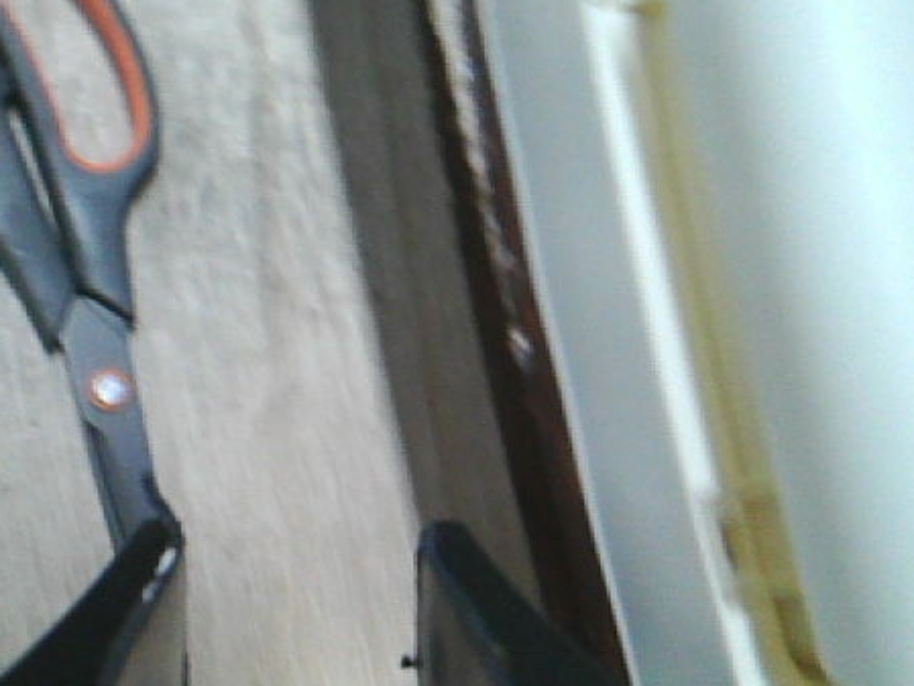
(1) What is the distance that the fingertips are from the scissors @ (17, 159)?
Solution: From the fingertips, the distance to the scissors @ (17, 159) comes to 6.0 in.
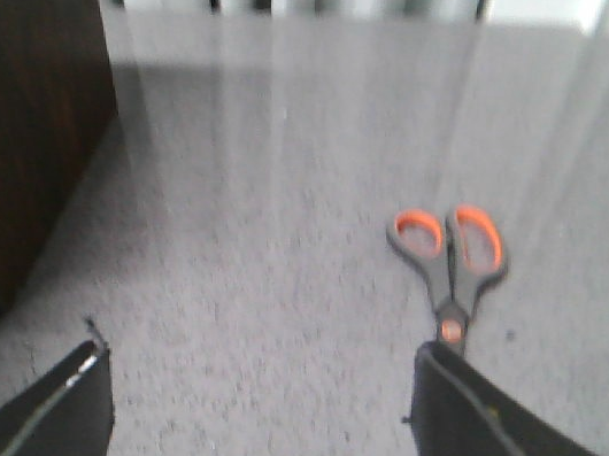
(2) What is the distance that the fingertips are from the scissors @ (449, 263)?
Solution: From the fingertips, the distance to the scissors @ (449, 263) comes to 11.0 in.
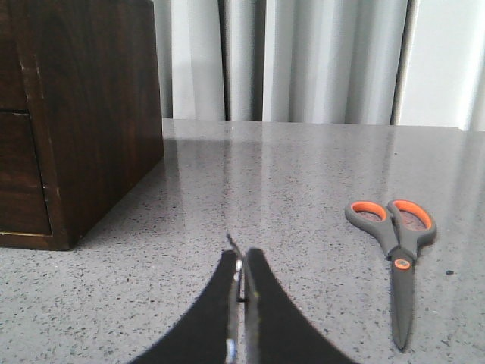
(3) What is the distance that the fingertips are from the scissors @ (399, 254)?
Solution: From the fingertips, the distance to the scissors @ (399, 254) comes to 8.5 in.
